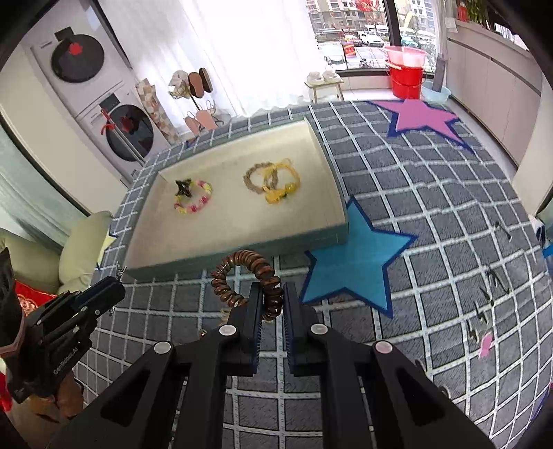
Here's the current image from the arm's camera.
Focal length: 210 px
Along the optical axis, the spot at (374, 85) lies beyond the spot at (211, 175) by 104.8 cm.
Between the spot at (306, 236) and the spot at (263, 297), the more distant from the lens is the spot at (306, 236).
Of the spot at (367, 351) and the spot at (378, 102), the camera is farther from the spot at (378, 102).
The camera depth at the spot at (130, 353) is 20.3 cm.
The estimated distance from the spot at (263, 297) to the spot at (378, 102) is 42.6 cm.
